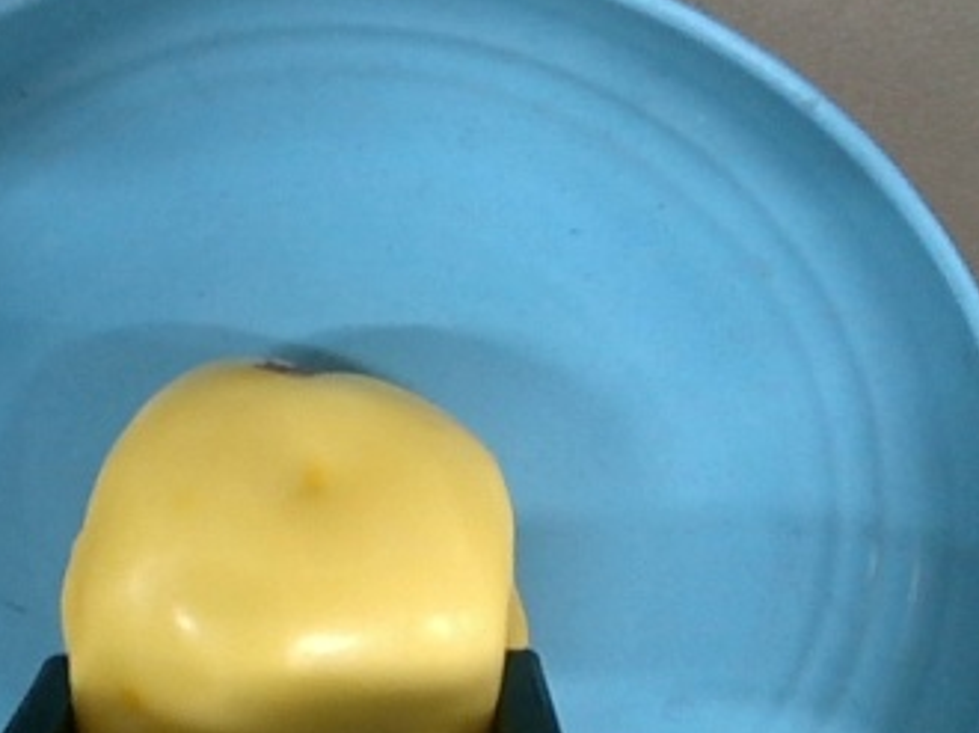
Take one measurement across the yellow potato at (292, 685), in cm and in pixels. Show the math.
Real size ≈ 5.2 cm
Edges: (72, 685), (499, 685)
Size in pixels = 499 − 72 = 427 px
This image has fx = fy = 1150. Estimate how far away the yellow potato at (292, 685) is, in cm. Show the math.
Distance = focal length × real size / size in pixels = 1150 × 5.2 / 427 = 14.0 cm
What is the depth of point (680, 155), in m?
0.156
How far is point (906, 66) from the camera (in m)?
0.162
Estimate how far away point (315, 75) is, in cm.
15.6
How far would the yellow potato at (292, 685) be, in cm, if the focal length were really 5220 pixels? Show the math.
Distance = focal length × real size / size in pixels = 5220 × 5.2 / 427 = 63.6 cm
